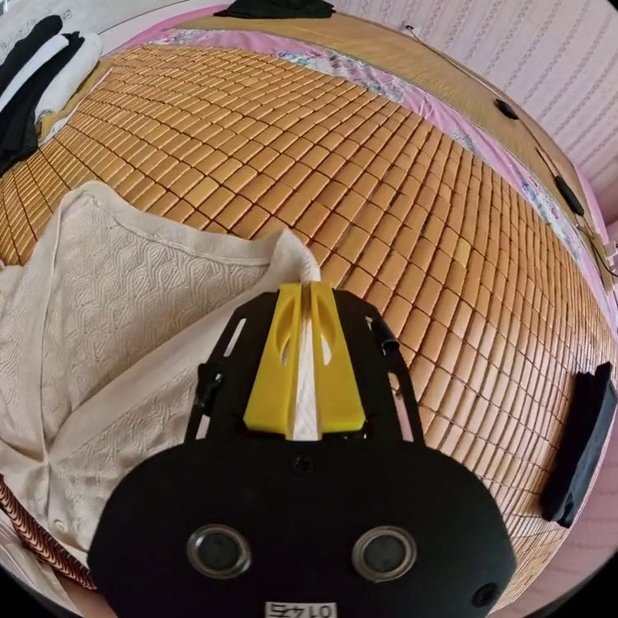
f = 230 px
Please estimate how far the surface at (213, 271) lies from the surface at (266, 125). I need it in cm. Answer: 24.3 cm
Quick one: the surface at (213, 271) nearer the lens than the surface at (450, 317)? Write 1 for yes and 0 for no. Answer: 1
So how far away from us is the surface at (111, 346) in this picture, in cm? Answer: 17.7 cm
I want to know how far the surface at (191, 184) is from the camera. I need it in cm. Answer: 23.2 cm
depth of the surface at (415, 294)
I need it in cm. Answer: 23.9 cm
Could you estimate how far the surface at (483, 318) is from the camera, in cm? Answer: 24.8 cm
Guess how far the surface at (266, 125) is from the lens. I need it in cm. Answer: 27.1 cm
